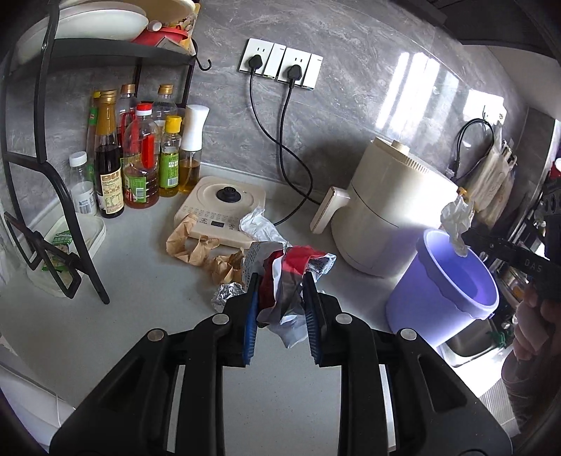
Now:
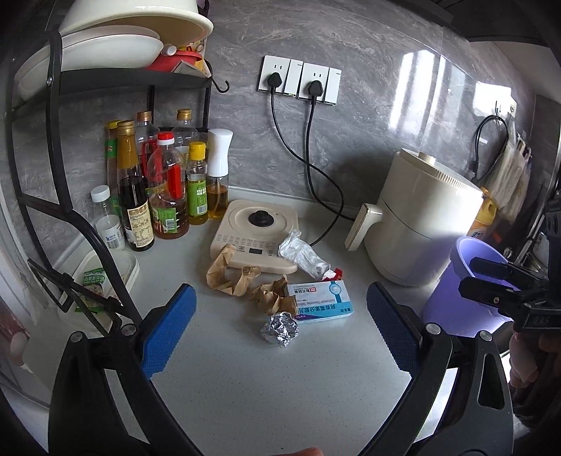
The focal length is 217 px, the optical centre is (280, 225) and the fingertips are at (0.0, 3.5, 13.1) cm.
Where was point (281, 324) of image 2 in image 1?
[230, 294]
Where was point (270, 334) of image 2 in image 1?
[219, 304]
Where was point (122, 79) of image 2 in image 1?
[107, 49]
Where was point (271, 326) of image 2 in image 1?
[220, 295]
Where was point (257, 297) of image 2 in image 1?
[212, 267]
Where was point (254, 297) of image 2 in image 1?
[209, 268]
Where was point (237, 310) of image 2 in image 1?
[192, 279]
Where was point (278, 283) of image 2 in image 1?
[235, 256]
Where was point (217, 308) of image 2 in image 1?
[173, 276]
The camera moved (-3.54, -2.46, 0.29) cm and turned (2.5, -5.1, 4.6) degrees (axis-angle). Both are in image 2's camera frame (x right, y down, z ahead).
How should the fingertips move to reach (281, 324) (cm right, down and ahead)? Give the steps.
Same point in image 1: (230, 294)
Lens distortion: too large to triangulate
Depth by eye ≈ 26.8 cm
Right of the camera ≈ 0.2 cm
Down from the camera ≈ 13.3 cm
Offset = (right, down, depth) - fingertips = (0.2, 13.3, 26.8) - (0.0, 3.5, 13.1) = (0.2, 9.8, 13.7) cm
Would closing now pinch that exact spot? no
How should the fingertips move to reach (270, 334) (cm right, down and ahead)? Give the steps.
Same point in image 1: (219, 304)
Lens distortion: too large to triangulate
Depth by eye ≈ 26.5 cm
Right of the camera ≈ -1.3 cm
Down from the camera ≈ 14.8 cm
Offset = (right, down, depth) - fingertips = (-1.3, 14.8, 26.5) - (0.0, 3.5, 13.1) = (-1.3, 11.3, 13.4) cm
Would closing now pinch that exact spot? no
